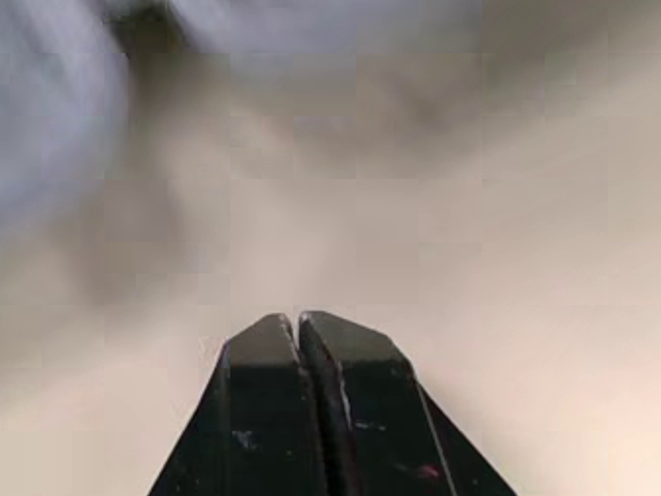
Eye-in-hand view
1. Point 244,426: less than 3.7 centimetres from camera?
No.
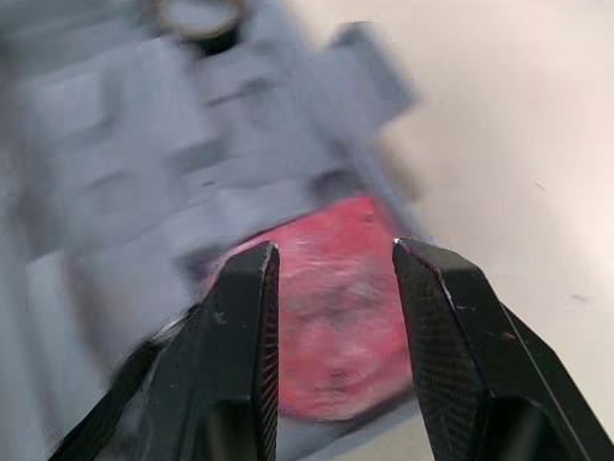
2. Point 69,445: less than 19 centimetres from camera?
Yes.
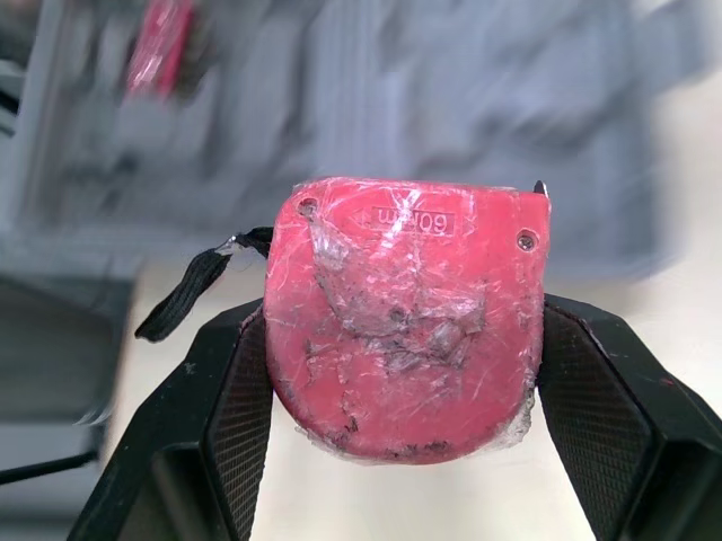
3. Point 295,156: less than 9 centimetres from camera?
No.
